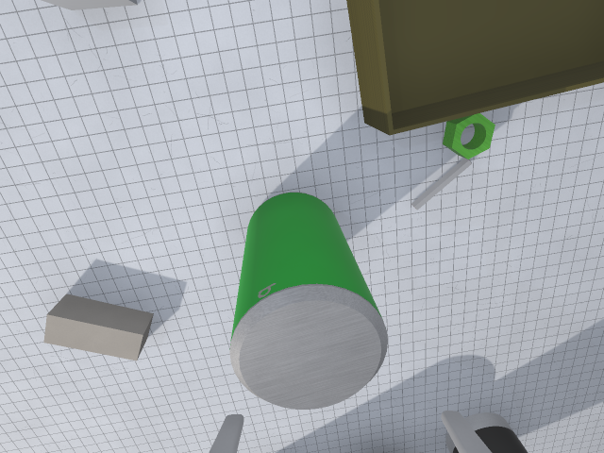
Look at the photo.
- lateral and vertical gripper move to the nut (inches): right by 4.0, up by 3.8
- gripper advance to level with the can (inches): 0.9
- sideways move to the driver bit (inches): right by 3.3
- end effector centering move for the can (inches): left by 0.5, up by 1.1
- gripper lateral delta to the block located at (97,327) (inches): left by 6.2
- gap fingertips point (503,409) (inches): 13.1
